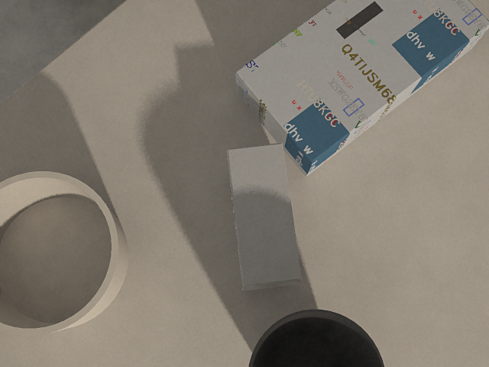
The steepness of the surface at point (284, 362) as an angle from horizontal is 0 degrees.
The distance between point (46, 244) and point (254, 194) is 12.3 centimetres.
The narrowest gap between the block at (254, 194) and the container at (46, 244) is 5.9 centimetres.
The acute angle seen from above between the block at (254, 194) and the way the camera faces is 7 degrees.
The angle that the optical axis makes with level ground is 77 degrees.
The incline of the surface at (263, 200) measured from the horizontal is 0 degrees.
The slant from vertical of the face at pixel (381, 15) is 90 degrees.
